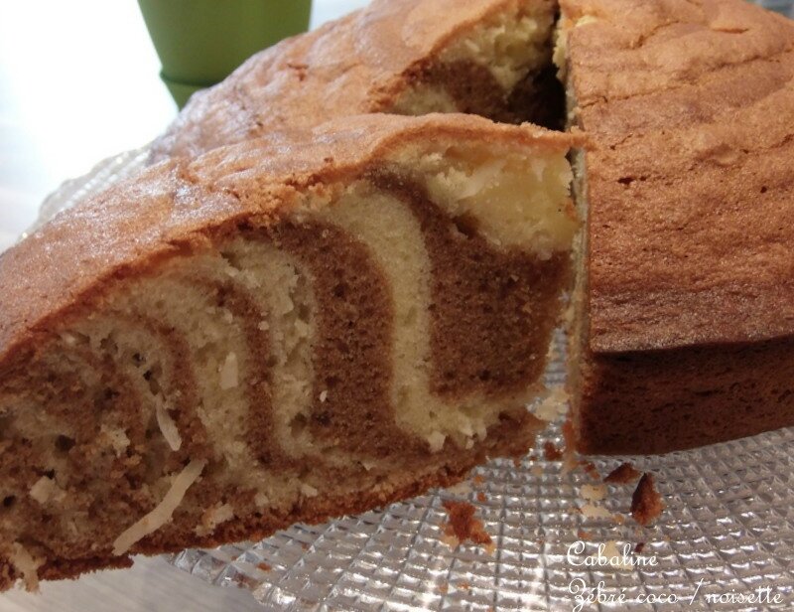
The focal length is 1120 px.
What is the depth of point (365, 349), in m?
0.173
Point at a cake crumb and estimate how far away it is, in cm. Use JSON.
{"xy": [646, 501], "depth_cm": 17.4}
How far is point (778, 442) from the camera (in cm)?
18.3
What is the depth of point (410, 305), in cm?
17.4
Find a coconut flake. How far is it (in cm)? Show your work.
Pixel: (161, 508)
Edge pixels: (116, 555), (205, 459)
Size in pixels = √((205 - 116)² + (555 - 459)²) = 131 px
True size ≈ 2.0 cm
Distance = focal length · true size / size in pixels = 1120 · 2.0 / 131 = 17.1 cm
